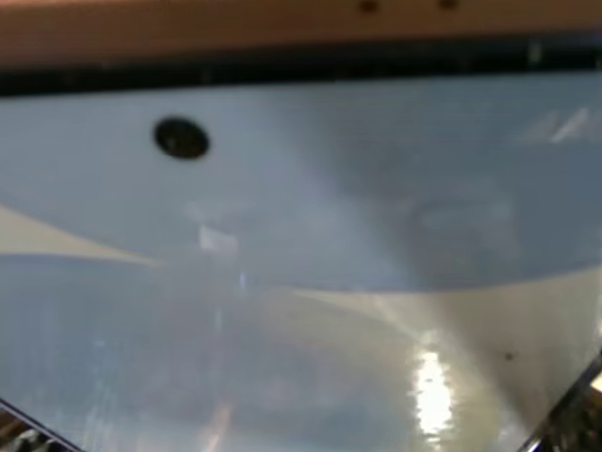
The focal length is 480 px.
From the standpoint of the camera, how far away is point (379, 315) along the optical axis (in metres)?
0.059

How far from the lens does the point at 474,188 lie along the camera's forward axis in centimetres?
4.6

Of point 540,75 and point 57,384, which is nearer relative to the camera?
point 540,75

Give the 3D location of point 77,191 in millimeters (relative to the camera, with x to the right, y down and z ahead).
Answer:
(-22, -3, 49)

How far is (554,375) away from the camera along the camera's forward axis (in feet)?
0.218

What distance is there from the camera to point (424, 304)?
5.7 centimetres

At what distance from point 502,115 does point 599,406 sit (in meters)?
0.061

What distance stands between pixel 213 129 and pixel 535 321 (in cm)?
4.6

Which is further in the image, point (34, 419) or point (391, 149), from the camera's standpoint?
point (34, 419)

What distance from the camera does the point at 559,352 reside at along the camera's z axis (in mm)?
63

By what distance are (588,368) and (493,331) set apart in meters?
0.018

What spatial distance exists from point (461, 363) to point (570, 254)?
0.077 feet

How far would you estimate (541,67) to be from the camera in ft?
0.124

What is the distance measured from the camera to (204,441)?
3.33 inches

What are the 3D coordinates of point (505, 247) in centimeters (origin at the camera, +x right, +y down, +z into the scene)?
(2.3, 0.2, 5.1)

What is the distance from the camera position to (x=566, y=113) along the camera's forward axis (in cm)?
4.0

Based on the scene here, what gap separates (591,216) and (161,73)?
0.044m

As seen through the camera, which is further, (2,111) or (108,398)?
(108,398)

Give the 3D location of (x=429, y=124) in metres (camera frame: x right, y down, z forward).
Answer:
(0.012, -0.009, 0.042)

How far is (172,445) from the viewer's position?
0.086 m

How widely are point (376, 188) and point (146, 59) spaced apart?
0.078 feet
